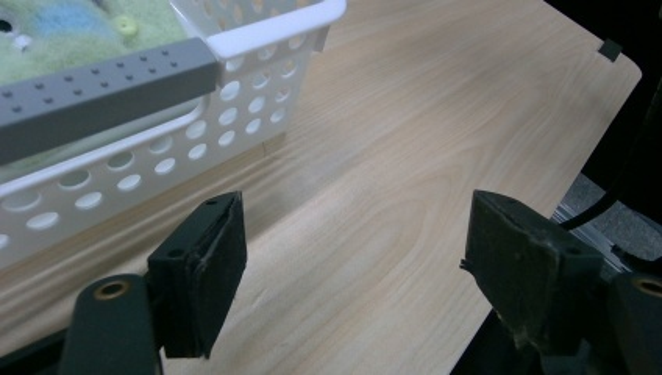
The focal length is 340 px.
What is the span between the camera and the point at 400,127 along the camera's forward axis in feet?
0.75

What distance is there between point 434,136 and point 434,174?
3.3 cm

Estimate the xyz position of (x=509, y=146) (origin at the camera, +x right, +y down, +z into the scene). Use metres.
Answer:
(0.131, -0.031, 0.248)

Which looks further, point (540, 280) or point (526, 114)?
point (526, 114)

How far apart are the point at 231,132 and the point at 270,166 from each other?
32 mm

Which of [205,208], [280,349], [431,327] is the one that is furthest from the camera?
[431,327]

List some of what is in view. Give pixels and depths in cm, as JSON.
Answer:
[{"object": "toy", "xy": [63, 30], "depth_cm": 12.9}, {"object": "basket", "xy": [256, 100], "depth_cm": 15.1}]

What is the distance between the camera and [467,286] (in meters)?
0.18

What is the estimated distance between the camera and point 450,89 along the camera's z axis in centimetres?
26.6

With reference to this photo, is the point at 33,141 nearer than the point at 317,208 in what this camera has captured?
Yes

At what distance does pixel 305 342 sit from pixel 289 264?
0.03 m

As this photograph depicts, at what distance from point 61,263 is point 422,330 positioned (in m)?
0.15

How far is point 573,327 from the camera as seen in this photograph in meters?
0.07

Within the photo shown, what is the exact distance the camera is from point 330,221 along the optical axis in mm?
175

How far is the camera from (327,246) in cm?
16.7

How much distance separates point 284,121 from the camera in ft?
0.60

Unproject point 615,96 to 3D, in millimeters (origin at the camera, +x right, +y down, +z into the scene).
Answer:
(279, -90, 330)

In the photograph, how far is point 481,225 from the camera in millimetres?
89
